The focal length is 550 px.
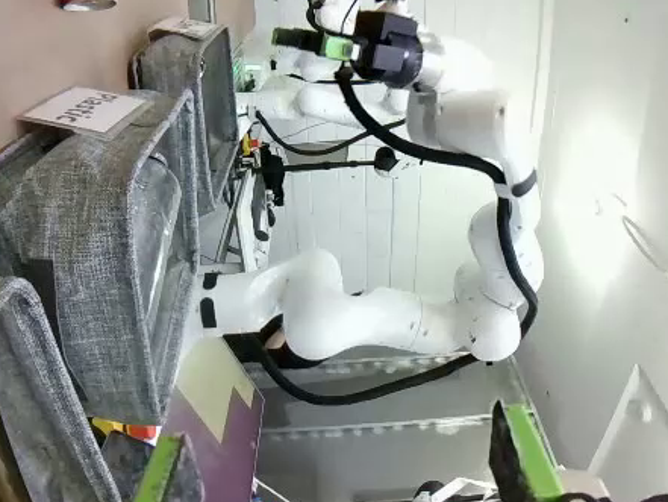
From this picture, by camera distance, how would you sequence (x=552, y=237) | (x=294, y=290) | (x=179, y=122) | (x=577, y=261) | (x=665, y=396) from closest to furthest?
1. (x=179, y=122)
2. (x=294, y=290)
3. (x=665, y=396)
4. (x=577, y=261)
5. (x=552, y=237)

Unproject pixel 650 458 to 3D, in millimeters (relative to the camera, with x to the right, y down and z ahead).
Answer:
(1462, 927, 2105)

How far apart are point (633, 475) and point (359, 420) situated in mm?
1876

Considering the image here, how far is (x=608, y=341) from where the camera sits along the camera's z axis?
2568mm

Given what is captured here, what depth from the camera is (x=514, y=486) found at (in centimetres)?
11.0

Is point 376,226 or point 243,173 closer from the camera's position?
point 243,173

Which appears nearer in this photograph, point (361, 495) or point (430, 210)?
point (361, 495)

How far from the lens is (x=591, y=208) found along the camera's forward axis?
8.875ft

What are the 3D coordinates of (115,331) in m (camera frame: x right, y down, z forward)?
(-0.148, 0.053, 0.350)

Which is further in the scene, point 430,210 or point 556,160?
point 430,210

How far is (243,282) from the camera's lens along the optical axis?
3.129 ft

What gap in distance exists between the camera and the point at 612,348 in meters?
2.516

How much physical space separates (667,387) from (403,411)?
1919 mm

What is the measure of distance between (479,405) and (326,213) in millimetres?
1649

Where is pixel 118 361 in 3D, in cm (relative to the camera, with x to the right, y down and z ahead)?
(-15.2, 7.7, 36.3)

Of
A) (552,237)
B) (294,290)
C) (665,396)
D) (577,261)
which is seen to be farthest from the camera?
(552,237)

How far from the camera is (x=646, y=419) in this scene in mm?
2177

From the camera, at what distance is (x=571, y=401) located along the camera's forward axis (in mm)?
2942

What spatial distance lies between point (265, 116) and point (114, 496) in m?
1.976

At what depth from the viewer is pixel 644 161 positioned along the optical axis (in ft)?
7.145

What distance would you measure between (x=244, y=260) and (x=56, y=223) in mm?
1841

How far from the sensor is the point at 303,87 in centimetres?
189.6

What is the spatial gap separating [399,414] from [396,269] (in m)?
0.988
